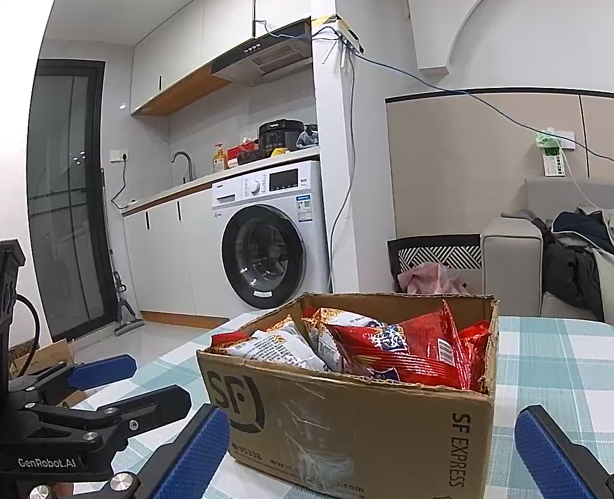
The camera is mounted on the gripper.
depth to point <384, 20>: 1.8 m
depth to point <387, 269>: 1.8 m
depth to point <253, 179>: 1.7 m
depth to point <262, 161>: 1.7 m
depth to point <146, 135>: 2.8 m
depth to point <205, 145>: 2.7 m
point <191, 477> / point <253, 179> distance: 1.7 m
